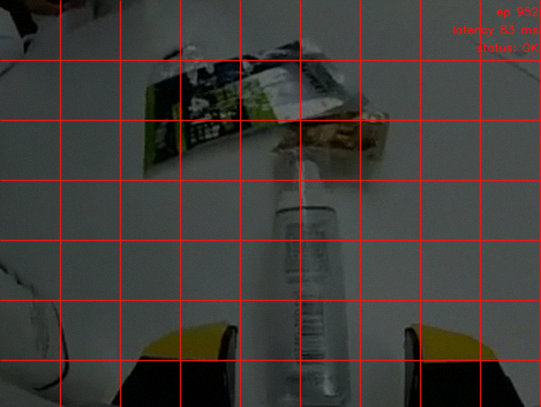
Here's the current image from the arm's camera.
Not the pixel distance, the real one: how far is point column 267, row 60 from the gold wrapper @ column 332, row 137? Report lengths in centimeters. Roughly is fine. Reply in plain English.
Around 12 cm.

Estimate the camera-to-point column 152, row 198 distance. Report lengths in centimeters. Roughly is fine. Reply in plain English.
Point column 152, row 198 sits about 21 cm away.

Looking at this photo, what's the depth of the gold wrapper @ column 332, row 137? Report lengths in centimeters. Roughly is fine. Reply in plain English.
Its depth is about 21 cm.

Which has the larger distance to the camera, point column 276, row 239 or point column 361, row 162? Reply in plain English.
Point column 361, row 162 is farther.

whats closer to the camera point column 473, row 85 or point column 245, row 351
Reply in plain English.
Pretty sure it's point column 245, row 351.

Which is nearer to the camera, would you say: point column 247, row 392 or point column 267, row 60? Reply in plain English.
Point column 247, row 392, by the look of it.

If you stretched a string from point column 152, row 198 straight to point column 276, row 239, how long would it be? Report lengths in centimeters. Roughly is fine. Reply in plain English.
About 10 cm apart.

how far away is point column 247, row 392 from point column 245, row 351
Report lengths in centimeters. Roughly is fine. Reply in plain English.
Estimated: 2 cm.

